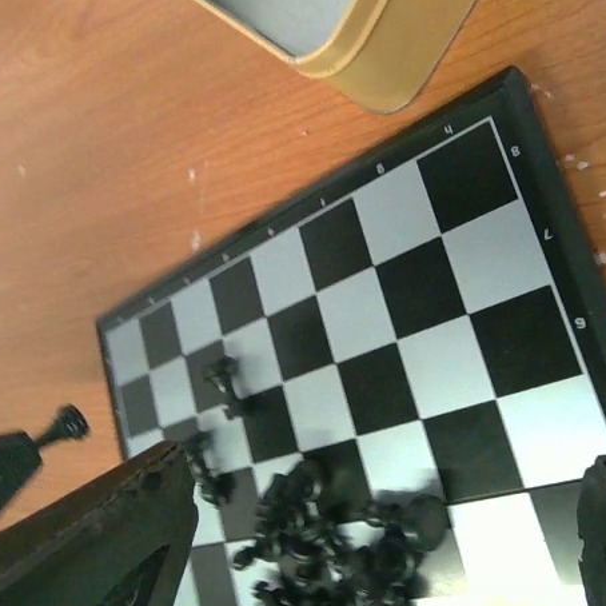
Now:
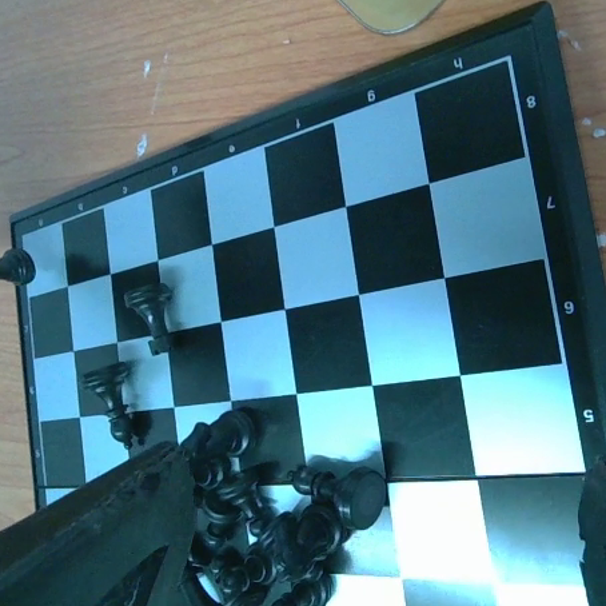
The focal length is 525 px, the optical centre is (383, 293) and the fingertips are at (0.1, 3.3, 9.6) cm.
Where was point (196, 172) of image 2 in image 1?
[244, 257]
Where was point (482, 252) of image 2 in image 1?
[496, 287]
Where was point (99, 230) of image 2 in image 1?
[170, 318]
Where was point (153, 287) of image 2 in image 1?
[221, 361]
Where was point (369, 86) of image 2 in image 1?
[377, 160]
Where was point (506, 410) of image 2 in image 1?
[543, 424]
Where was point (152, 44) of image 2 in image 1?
[194, 155]
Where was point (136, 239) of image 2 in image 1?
[202, 321]
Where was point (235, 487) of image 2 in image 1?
[314, 529]
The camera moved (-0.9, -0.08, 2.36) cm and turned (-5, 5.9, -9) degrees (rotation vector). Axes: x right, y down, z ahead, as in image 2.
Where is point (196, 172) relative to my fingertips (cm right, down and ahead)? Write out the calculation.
Match in image 1: (244, 257)
Lens distortion: small
Without the rotation = (244, 257) rotated by (5, -5.9, 9) degrees = (194, 182)
Shift in y = 182 - 172 = 10 px
Pixels from centre = 182 - 293 = -111 px
Depth = (focal length * move down - pixels from centre * move ahead) / shift = (525 * (-0.08) - (-111) * 2.36) / 10 = (-42 - (-261.96)) / 10 = 219.96 / 10 = 22.0 cm
Right of the camera = (x - centre x) * depth / focal length = (196 - 383) * 22.0 / 525 = -7.8 cm
Down from the camera = (y - centre y) * depth / focal length = (172 - 293) * 22.0 / 525 = -5.1 cm
From the fingertips = (right, down, depth) - fingertips = (-7.8, -5.1, 22.0) - (0.1, 3.3, 9.6) = (-7.9, -8.4, 12.4) cm
Between the fingers? no
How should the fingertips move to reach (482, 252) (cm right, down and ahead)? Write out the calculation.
Match in image 1: (496, 287)
Lens distortion: small
Without the rotation = (496, 287) rotated by (5, -5.9, 9) degrees = (444, 255)
Shift in x = 444 - 482 = -38 px
Pixels from centre = 444 - 383 = 61 px
Depth = (focal length * move right - pixels from centre * move ahead) / shift = (525 * (-0.9) - 61 * 2.36) / (-38) = (-472.5 - 143.96) / (-38) = -616.46 / (-38) = 16.2 cm
Right of the camera = (x - centre x) * depth / focal length = (482 - 383) * 16.2 / 525 = 3.1 cm
Down from the camera = (y - centre y) * depth / focal length = (252 - 293) * 16.2 / 525 = -1.3 cm
From the fingertips = (right, down, depth) - fingertips = (3.1, -1.3, 16.2) - (0.1, 3.3, 9.6) = (3.0, -4.6, 6.6) cm
Between the fingers? no
